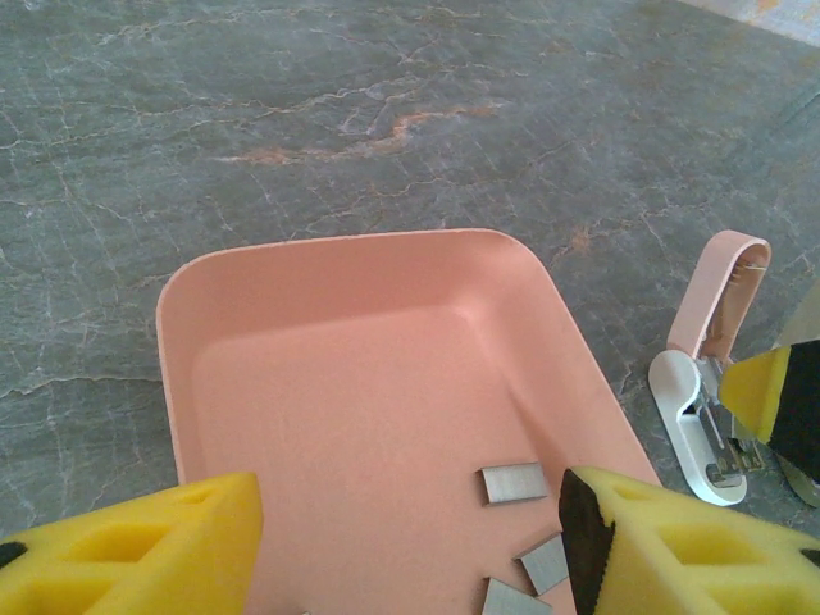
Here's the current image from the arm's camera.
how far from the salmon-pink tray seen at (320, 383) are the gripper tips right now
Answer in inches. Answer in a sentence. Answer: The gap between the jaw tips and the salmon-pink tray seen at (320, 383) is about 4 in.
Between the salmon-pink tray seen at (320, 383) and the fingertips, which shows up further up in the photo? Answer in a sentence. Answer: In the photo, the salmon-pink tray seen at (320, 383) appears further up.
